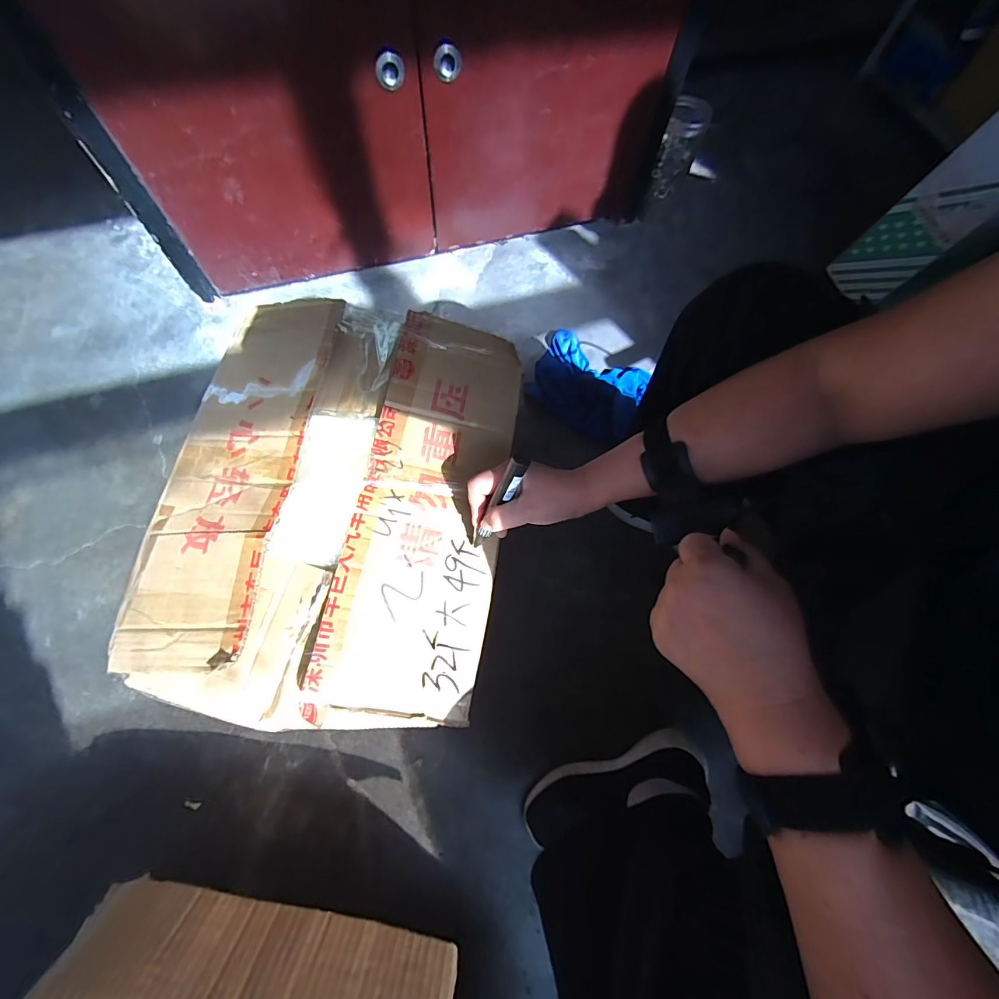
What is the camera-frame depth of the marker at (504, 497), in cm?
38.3
